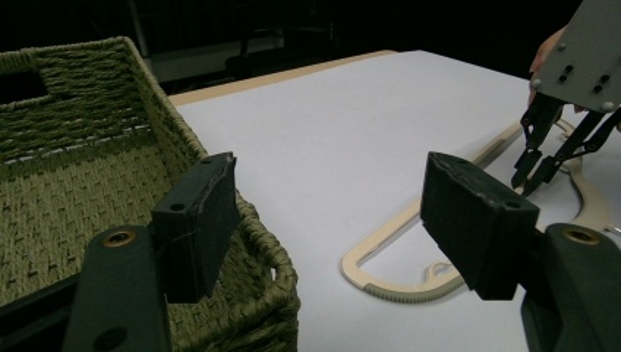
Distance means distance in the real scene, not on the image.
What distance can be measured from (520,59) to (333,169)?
0.730 m

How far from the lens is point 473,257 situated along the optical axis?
0.079 m

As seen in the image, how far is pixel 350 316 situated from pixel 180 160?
0.155 metres

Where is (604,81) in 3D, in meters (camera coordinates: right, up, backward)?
(0.198, 0.064, -0.213)

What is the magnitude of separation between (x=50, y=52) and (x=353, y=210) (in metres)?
0.346

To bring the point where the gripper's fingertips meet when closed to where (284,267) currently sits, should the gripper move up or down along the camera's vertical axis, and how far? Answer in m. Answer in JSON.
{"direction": "down", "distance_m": 0.028}

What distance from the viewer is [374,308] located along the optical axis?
22.1 cm

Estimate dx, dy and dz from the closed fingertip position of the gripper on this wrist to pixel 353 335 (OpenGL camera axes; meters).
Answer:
(0.018, -0.102, -0.095)

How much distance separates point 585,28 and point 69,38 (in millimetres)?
1835

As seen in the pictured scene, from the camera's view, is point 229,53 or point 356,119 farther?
point 229,53

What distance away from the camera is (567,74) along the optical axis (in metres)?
0.225

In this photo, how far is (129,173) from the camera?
13.37 inches

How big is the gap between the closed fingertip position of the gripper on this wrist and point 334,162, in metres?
0.257

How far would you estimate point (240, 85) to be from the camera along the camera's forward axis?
23.95 inches

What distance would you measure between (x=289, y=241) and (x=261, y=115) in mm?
248

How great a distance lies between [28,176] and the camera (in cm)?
33.5

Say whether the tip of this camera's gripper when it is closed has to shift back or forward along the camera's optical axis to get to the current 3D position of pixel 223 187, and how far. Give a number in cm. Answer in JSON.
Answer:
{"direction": "back", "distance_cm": 2.1}

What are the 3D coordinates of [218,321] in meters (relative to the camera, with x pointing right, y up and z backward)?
(-0.026, -0.041, -0.090)

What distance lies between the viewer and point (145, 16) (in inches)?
60.73

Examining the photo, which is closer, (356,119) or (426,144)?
(426,144)

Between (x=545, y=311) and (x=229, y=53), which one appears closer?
(x=545, y=311)

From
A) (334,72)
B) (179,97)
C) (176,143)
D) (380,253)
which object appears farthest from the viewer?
(334,72)

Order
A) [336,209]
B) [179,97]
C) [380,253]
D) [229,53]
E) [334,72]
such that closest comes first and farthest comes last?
1. [380,253]
2. [336,209]
3. [179,97]
4. [334,72]
5. [229,53]

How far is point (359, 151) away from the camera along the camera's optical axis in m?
0.385

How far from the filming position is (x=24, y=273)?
0.777 ft

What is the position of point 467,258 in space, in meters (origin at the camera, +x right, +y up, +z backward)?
(0.040, -0.021, -0.081)

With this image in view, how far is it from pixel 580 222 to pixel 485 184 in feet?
0.942
